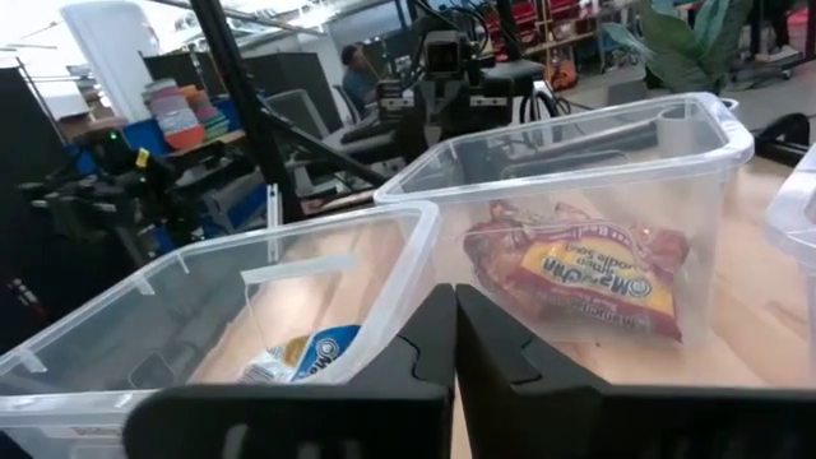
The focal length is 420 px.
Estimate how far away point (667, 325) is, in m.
0.30
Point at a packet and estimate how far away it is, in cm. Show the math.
Location: (565, 265)
Opposite edges: (464, 247), (673, 279)
Span in the image = √((673 − 464)² + (279 − 247)²) = 211 px
Actual span ≈ 14.5 cm
Distance = focal length × actual span ÷ span in the image = 420 × 14.5 ÷ 211 = 28.9 cm
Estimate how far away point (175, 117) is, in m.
2.41
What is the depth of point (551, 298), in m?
0.33
